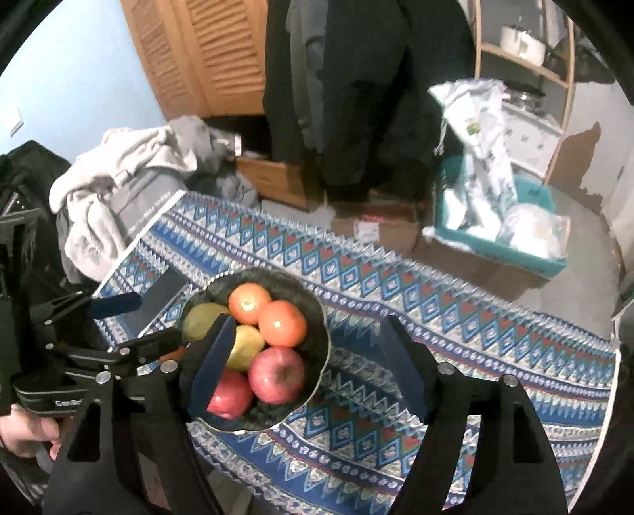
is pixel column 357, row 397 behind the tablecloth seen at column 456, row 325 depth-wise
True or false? False.
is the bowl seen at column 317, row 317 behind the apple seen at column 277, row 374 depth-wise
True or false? True.
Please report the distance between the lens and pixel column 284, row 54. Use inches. About 16.4 inches.
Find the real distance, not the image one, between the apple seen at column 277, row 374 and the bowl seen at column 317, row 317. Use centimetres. About 9.3 centimetres.
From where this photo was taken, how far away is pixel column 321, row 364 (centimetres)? About 26.6 centimetres.
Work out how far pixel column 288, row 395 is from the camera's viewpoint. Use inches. About 9.6 inches.
